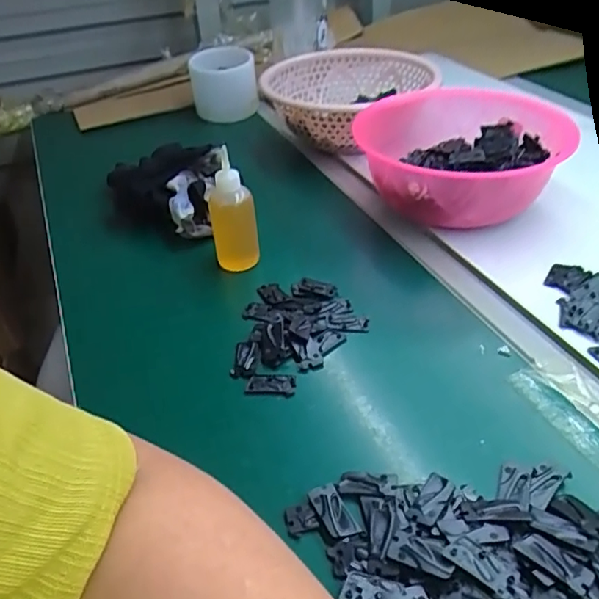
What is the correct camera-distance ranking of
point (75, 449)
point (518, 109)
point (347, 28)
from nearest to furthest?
1. point (75, 449)
2. point (518, 109)
3. point (347, 28)

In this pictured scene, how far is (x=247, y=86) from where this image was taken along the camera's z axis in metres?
0.743

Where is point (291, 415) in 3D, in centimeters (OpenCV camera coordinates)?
(-0.6, 7.7, 37.3)

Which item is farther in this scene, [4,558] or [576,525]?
[576,525]

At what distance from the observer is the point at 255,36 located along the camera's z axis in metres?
0.845

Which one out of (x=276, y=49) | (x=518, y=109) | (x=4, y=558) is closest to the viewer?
(x=4, y=558)

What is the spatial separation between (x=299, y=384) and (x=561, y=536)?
18.1 cm

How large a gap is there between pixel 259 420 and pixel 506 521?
15.9 centimetres

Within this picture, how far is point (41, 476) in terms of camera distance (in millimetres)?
204

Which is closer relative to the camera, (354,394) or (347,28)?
(354,394)

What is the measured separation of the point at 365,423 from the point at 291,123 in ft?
1.205

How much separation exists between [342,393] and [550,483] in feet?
0.448

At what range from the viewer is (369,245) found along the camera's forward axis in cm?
58.2

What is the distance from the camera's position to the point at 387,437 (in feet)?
1.171

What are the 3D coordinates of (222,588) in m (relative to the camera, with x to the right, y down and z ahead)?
(-0.028, 0.107, 0.208)

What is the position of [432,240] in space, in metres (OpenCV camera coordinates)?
(0.121, -0.054, 0.512)

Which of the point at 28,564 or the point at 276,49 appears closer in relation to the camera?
the point at 28,564

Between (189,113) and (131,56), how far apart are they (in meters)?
0.291

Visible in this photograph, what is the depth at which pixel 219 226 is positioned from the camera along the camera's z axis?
18.68 inches

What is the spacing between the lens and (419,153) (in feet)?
1.868

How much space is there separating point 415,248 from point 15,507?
0.420 metres

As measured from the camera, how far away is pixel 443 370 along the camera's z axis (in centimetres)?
40.0

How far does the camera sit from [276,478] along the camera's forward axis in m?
0.334
